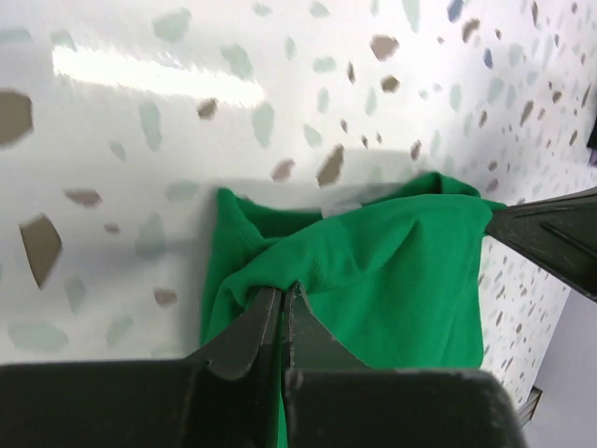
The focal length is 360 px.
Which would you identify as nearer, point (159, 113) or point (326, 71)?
point (159, 113)

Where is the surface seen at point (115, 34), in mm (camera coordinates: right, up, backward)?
(-64, 65, -121)

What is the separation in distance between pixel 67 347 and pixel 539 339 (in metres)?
0.699

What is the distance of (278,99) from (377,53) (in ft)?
0.220

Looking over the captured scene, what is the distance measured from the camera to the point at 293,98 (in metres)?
0.171

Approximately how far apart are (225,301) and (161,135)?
0.071 metres

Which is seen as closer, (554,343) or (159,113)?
(159,113)

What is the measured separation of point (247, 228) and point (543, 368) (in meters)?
0.811

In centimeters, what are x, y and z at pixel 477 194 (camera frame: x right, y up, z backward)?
(13.1, 2.5, -27.5)

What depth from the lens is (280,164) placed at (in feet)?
0.585

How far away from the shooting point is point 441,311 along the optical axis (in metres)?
0.207

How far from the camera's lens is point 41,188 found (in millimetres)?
122

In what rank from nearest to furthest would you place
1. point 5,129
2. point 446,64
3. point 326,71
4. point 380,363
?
point 5,129 → point 326,71 → point 380,363 → point 446,64

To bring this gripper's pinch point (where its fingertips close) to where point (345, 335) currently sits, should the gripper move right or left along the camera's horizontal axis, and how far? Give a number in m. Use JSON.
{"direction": "right", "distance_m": 0.029}

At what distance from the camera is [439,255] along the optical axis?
0.202 meters

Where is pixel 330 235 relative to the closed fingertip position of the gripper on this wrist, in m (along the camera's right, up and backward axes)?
(0.020, 0.021, -0.016)

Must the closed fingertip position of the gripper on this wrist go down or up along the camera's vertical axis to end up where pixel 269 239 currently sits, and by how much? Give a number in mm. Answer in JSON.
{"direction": "up", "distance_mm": 19}

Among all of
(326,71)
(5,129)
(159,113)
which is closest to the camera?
(5,129)

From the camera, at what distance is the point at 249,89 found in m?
0.156

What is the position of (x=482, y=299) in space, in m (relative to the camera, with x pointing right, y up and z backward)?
(0.196, -0.079, -0.397)

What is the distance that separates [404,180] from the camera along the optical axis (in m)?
0.243

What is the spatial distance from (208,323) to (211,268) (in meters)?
0.028

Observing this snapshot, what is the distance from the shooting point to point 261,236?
16.3cm

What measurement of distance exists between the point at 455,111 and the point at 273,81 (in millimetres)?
152

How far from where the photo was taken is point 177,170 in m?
0.149

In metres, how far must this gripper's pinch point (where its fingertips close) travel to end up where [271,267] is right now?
0.014
